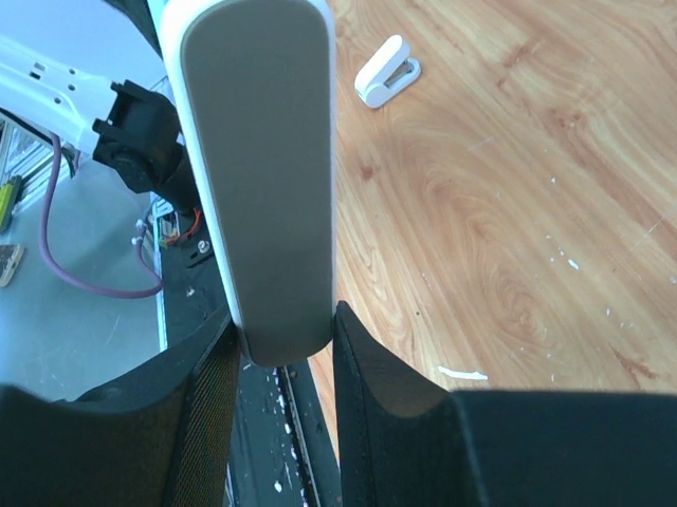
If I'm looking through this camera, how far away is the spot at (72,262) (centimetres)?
62.5 cm.
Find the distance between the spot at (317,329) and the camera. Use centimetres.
12.3 cm.
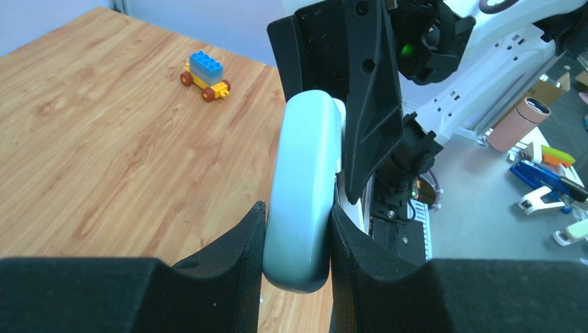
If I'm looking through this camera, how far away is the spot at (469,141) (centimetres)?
77.5 cm.
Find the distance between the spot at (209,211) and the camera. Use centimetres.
46.9 cm.
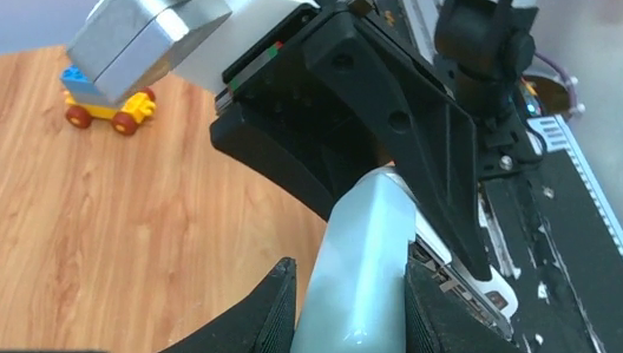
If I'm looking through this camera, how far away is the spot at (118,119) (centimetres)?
61.1 cm.
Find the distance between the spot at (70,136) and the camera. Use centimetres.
63.8 cm.
